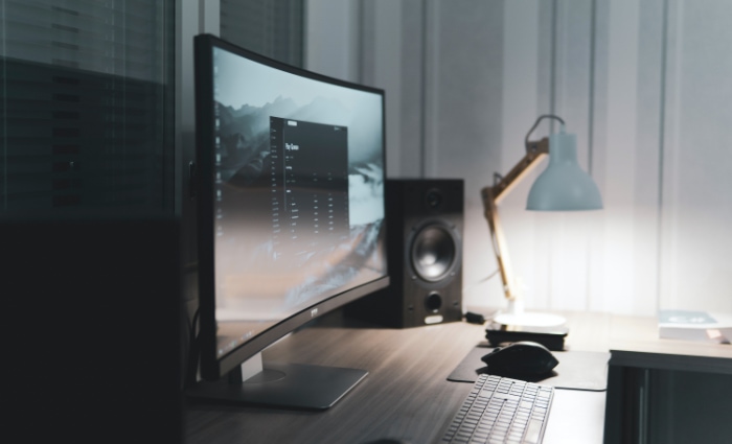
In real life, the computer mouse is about 0.13m long.
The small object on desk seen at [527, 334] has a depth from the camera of 2.23m.
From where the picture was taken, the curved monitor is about 1.82m away.
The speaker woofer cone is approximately 0.12m in width.
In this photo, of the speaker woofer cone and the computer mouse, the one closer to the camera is the computer mouse.
